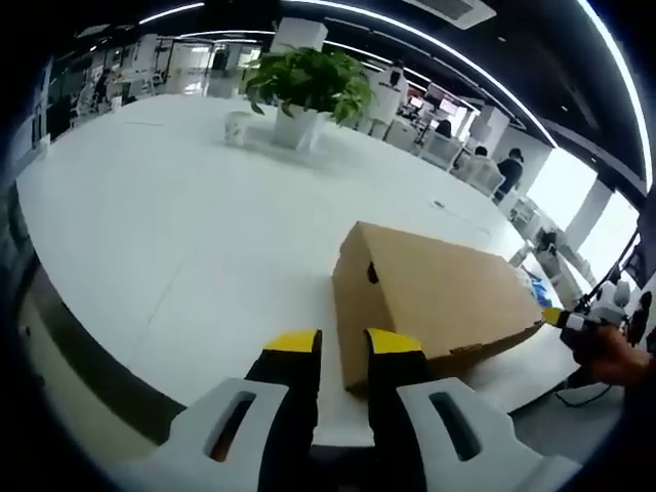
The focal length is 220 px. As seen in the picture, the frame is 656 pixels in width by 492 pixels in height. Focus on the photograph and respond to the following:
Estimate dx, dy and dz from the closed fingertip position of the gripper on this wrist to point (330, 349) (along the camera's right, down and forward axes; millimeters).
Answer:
(-5, 66, 83)

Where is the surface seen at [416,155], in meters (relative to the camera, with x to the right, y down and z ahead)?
(1.123, -1.176, 2.788)

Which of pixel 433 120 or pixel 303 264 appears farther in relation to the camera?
pixel 433 120

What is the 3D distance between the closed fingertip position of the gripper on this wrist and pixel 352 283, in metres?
0.095

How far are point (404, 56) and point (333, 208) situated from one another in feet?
21.485

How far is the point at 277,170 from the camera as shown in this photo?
1.471ft

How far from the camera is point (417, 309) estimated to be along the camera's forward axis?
157mm

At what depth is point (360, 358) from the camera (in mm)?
166

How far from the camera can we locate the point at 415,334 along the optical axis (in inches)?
5.38

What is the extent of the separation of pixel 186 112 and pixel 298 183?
731mm

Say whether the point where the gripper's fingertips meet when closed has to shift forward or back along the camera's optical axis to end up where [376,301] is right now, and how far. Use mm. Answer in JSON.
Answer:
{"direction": "forward", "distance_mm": 41}

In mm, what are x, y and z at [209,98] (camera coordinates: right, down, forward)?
(-736, -801, 897)

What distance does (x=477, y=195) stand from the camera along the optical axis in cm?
105.7

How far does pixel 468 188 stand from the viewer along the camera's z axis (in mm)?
1087

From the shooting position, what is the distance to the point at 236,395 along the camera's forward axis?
0.170ft

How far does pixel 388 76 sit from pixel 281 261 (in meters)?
2.852

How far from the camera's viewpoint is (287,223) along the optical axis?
330mm

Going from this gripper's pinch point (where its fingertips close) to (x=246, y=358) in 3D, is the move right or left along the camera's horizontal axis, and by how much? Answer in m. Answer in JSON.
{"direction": "left", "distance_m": 0.083}

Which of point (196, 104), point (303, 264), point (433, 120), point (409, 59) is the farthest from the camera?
point (409, 59)

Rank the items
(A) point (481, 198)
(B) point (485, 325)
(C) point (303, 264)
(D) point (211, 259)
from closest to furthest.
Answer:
1. (B) point (485, 325)
2. (D) point (211, 259)
3. (C) point (303, 264)
4. (A) point (481, 198)

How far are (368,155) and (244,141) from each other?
44.3 cm

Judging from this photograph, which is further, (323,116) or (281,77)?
(323,116)

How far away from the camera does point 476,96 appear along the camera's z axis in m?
4.536

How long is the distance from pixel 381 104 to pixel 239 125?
2.503 metres

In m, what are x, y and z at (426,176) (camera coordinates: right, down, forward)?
(0.380, -0.261, 0.844)

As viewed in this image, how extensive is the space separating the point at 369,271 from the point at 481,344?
0.420ft
